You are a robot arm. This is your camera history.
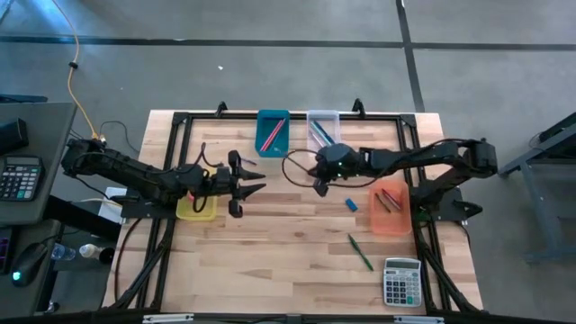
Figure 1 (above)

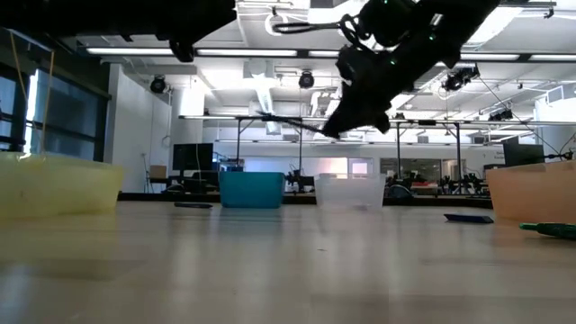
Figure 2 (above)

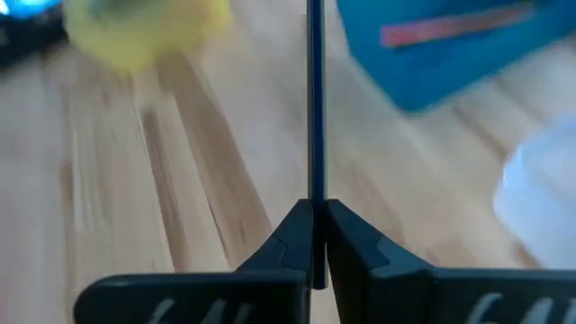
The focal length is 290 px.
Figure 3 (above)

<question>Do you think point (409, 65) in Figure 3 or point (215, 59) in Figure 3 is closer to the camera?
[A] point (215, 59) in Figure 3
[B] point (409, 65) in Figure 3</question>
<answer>B</answer>
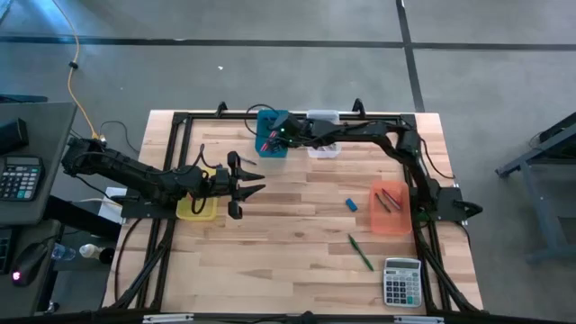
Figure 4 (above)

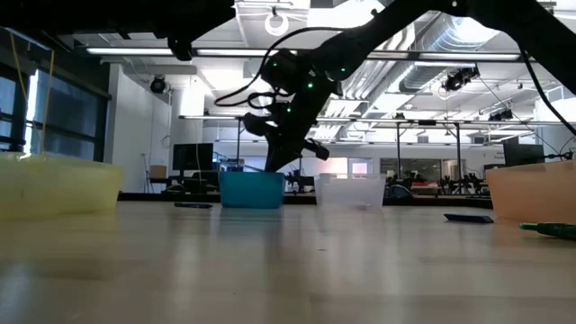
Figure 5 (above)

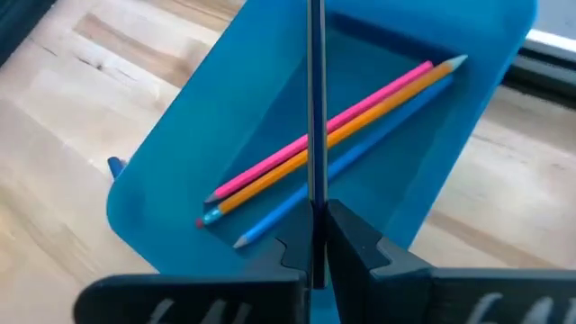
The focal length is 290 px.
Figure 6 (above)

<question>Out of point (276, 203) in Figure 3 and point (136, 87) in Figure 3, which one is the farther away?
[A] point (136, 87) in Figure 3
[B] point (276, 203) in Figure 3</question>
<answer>A</answer>
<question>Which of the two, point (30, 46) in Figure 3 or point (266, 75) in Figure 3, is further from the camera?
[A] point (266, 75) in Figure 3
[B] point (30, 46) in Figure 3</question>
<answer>B</answer>
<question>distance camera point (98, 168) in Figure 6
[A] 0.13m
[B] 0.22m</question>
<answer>B</answer>
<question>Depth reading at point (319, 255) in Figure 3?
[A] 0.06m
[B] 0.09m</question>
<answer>B</answer>
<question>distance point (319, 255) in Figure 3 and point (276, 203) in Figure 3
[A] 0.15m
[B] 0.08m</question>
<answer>A</answer>
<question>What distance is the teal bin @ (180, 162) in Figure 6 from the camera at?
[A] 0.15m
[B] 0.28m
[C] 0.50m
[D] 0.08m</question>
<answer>A</answer>
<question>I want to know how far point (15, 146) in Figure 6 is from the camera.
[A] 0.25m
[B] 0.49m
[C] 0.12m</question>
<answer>A</answer>
